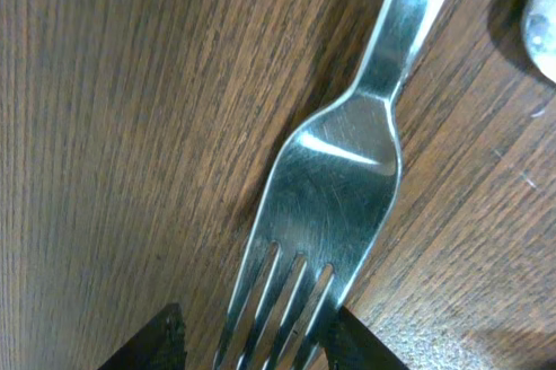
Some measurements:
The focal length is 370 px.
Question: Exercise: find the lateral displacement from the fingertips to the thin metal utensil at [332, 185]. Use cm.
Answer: My estimate is 1.7 centimetres to the right.

